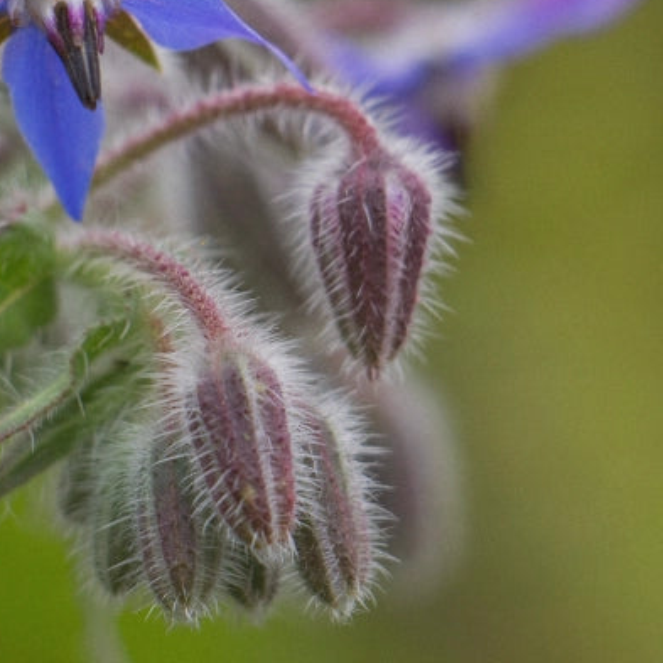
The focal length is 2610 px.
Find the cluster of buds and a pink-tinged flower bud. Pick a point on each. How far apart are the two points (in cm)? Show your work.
Cluster of buds: at (226, 474), depth ≈ 13.1 cm
Pink-tinged flower bud: at (371, 253), depth ≈ 14.1 cm
Offset in the image plane ≈ 1.3 cm
Depth offset = 14.1 - 13.1 = 1.0 cm
Distance = sqrt(offset in the image plane^2 + depth offset^2) = sqrt(1.3^2 + 1.0^2) = 1.6 cm
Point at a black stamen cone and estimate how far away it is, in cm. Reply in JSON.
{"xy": [80, 53], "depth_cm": 13.3}
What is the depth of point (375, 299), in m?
0.14
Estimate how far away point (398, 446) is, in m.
0.17
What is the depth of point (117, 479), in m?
0.14
